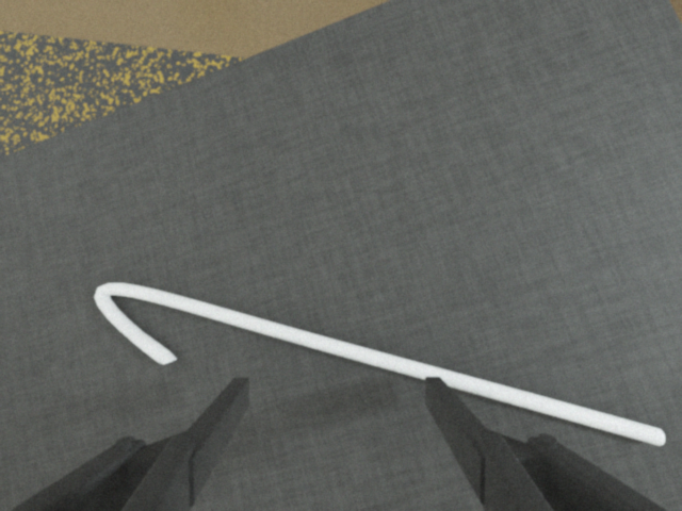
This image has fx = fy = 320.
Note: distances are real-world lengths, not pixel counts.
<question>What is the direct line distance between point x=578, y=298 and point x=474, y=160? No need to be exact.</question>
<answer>80 millimetres</answer>
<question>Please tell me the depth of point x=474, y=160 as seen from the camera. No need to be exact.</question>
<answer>160 millimetres</answer>
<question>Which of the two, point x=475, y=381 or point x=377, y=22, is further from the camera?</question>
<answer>point x=377, y=22</answer>
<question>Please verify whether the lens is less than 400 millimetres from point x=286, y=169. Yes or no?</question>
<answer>yes</answer>
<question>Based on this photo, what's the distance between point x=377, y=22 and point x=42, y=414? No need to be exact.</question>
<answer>284 millimetres</answer>
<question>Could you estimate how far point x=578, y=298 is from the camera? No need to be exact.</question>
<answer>147 millimetres</answer>
